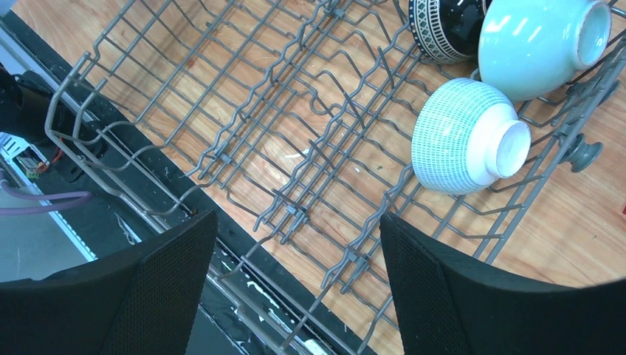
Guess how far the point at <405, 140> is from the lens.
36.2 centimetres.
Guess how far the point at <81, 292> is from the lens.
6.2 centimetres.
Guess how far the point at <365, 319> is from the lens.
33.0 centimetres.
